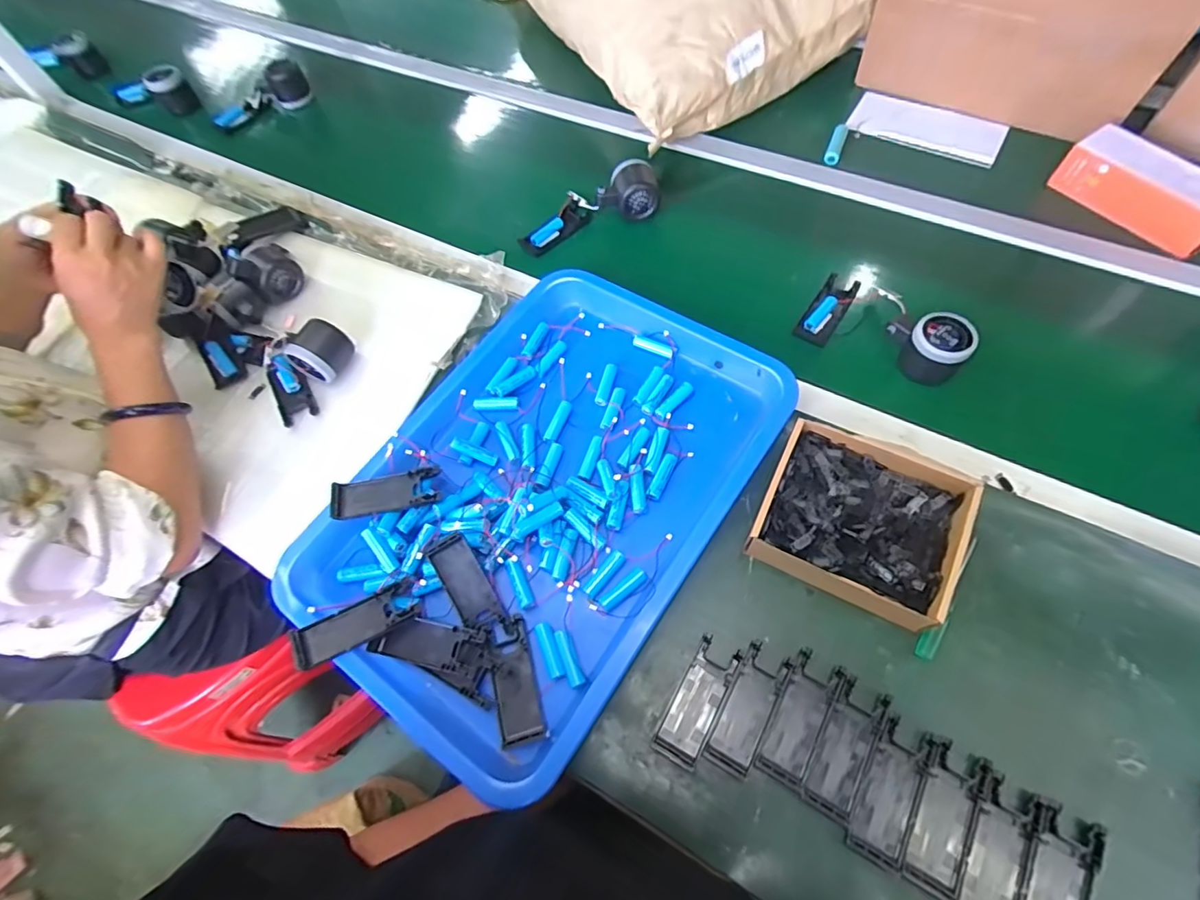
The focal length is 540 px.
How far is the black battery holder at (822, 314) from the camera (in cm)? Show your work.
Edge pixels: (855, 280), (813, 344)
Actual size ≈ 8.9 cm
Apparent size = sqrt((855 - 813)^2 + (344 - 280)^2) = 77 px
Distance = focal length * actual size / apparent size = 540 * 8.9 / 77 = 62.4 cm
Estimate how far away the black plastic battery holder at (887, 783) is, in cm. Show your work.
Edge pixels: (898, 718), (863, 854)
Actual size ≈ 10.9 cm
Apparent size = sqrt((898 - 863)^2 + (854 - 718)^2) = 140 px
Distance = focal length * actual size / apparent size = 540 * 10.9 / 140 = 42.0 cm
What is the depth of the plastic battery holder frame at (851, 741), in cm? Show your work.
Edge pixels: (882, 695), (836, 820)
Actual size ≈ 10.7 cm
Apparent size = sqrt((882 - 836)^2 + (820 - 695)^2) = 133 px
Distance = focal length * actual size / apparent size = 540 * 10.7 / 133 = 43.4 cm
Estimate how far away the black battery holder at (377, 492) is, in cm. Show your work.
Edge pixels: (330, 512), (438, 492)
Actual size ≈ 10.9 cm
Apparent size = sqrt((438 - 330)^2 + (512 - 492)^2) = 110 px
Distance = focal length * actual size / apparent size = 540 * 10.9 / 110 = 53.5 cm
